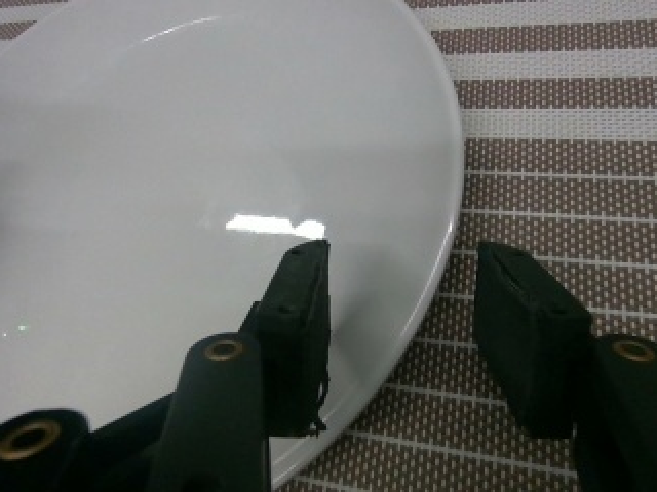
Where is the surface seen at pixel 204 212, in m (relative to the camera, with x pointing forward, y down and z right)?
(0.140, -0.010, -0.038)

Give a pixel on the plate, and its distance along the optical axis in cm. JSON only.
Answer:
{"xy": [185, 175], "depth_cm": 15.2}

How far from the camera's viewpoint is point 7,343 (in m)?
0.149

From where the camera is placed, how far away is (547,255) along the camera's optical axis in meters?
0.115

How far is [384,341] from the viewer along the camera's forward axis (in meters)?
0.097

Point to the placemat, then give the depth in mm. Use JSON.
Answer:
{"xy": [649, 154], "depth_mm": 116}

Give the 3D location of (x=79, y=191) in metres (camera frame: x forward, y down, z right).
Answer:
(0.173, -0.020, -0.092)

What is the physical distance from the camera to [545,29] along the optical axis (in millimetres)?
141

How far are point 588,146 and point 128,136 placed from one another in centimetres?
15.9

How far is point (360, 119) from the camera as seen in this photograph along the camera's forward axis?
14.1cm

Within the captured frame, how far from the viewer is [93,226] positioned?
0.162m

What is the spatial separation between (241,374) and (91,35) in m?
0.181

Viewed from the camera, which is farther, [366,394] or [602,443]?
[366,394]

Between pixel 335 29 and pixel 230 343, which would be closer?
pixel 230 343

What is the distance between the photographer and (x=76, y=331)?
142mm

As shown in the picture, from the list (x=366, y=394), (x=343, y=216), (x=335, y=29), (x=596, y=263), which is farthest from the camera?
(x=335, y=29)

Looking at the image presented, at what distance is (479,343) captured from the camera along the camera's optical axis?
98mm

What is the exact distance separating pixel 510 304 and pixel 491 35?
11.1 cm

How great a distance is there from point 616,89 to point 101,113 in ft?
0.601
